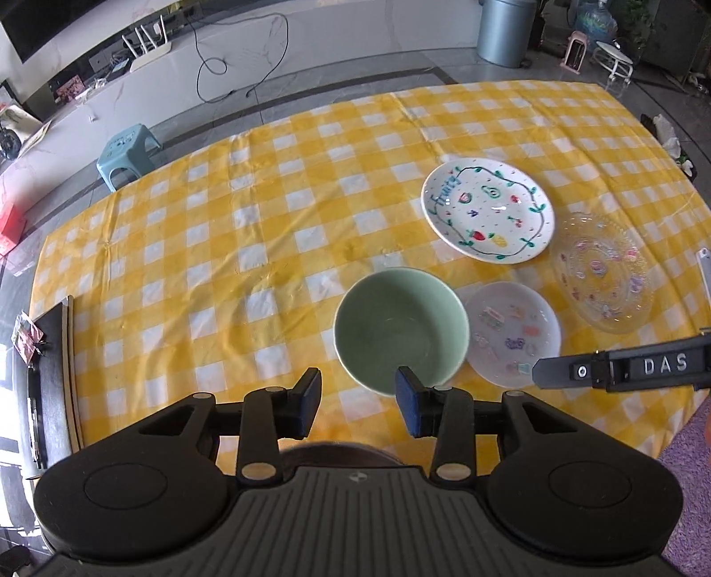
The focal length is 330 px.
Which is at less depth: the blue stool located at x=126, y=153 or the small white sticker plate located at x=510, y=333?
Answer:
the small white sticker plate
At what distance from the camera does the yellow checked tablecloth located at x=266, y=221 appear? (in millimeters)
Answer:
approximately 353 millimeters
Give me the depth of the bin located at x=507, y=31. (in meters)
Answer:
approximately 1.05 meters
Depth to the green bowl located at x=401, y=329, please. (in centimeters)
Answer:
approximately 28 centimeters
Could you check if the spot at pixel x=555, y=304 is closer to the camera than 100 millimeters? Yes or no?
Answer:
no
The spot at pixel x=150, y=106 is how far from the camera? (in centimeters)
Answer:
approximately 107 centimeters
